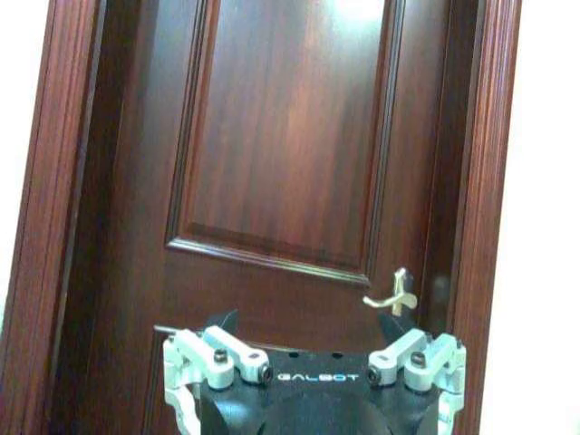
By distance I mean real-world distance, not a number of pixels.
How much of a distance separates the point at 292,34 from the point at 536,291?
2.080 ft

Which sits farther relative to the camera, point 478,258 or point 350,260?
point 350,260

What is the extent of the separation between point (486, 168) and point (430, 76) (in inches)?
8.29

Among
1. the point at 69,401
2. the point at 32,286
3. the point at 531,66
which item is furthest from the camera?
the point at 531,66

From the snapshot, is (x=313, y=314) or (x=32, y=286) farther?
(x=313, y=314)

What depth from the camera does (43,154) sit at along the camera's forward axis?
47.0cm

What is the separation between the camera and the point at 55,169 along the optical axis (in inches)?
18.57

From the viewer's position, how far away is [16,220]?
1.541 feet

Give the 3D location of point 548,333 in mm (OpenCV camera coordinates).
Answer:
(507, 166, 580)

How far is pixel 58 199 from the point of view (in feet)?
1.546

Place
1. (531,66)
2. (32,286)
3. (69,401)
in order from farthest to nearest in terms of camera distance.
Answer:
(531,66), (69,401), (32,286)

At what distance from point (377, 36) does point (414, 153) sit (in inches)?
8.37

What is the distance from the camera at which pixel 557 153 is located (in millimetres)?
595

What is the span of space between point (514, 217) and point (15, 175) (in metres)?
0.895

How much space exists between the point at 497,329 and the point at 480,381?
9.2 cm

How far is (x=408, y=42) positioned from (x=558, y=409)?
0.641 m

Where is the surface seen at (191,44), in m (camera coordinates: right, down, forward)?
(-0.207, -0.273, 0.606)

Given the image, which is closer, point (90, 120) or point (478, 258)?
point (90, 120)

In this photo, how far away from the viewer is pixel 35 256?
464 mm

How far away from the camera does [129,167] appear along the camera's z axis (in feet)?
1.913

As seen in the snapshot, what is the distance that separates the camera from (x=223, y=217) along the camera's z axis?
60.8 centimetres

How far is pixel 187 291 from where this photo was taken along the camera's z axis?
23.34 inches

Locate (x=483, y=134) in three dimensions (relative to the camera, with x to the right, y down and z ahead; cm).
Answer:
(36.6, -12.5, 56.2)
